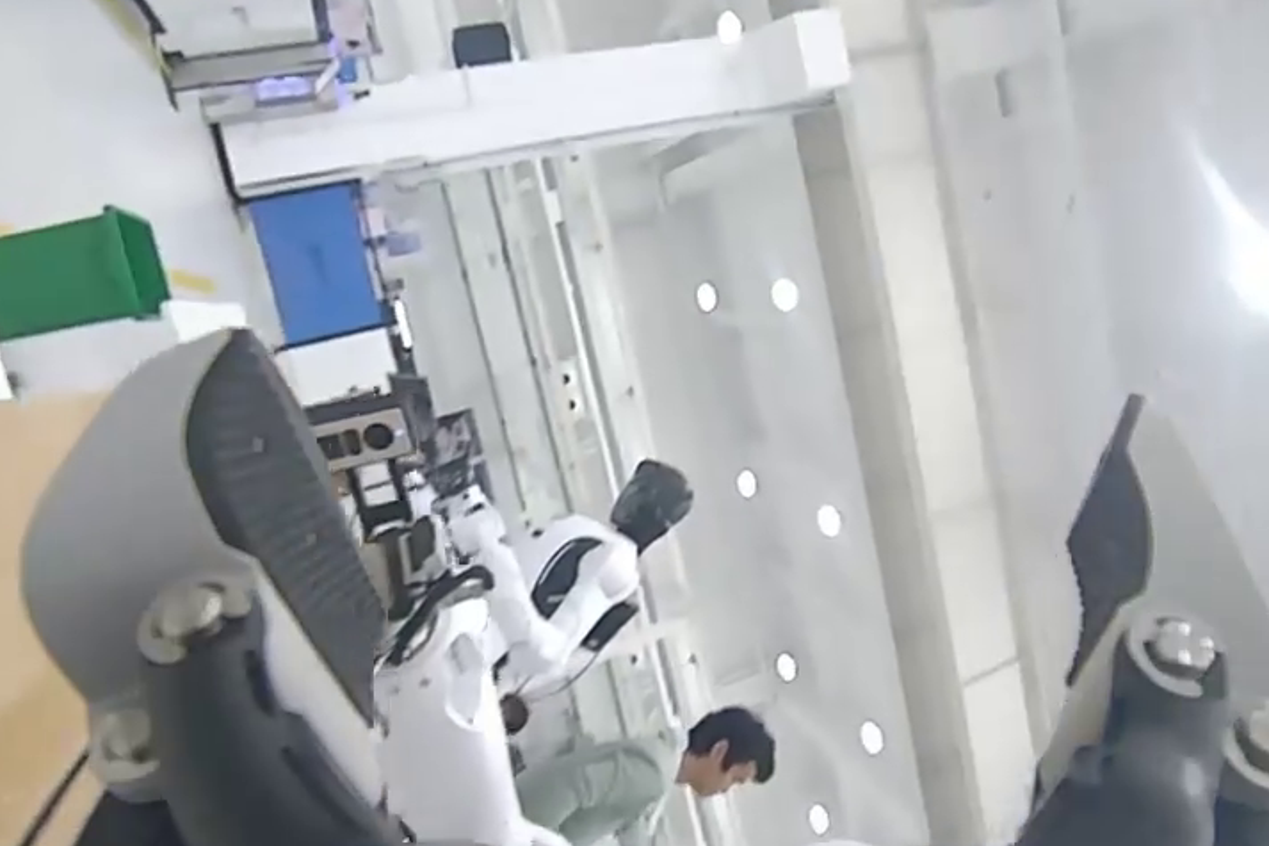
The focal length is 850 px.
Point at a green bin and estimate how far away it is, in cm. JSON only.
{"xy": [91, 269], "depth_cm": 174.6}
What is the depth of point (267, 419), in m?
0.100
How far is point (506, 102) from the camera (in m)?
5.556
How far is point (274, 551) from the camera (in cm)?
8.8
